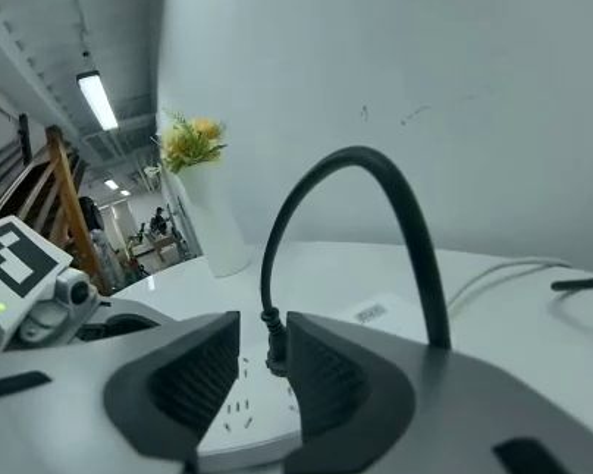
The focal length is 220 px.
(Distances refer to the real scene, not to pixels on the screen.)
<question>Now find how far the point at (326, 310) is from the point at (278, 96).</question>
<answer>Around 17.7 inches, point to point.</answer>
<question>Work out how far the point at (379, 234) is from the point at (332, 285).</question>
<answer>Around 5.7 inches, point to point.</answer>
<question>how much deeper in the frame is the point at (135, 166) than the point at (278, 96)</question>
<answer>The point at (135, 166) is farther by 99.3 inches.</answer>
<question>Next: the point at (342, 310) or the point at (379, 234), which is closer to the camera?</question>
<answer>Pretty sure it's the point at (342, 310).</answer>
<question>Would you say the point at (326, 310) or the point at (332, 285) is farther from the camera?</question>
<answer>The point at (332, 285).</answer>
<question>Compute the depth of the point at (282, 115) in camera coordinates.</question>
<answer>Somewhere near 18.2 inches.</answer>
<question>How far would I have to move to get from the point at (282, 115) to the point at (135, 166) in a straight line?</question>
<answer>It comes to 147.1 inches.</answer>
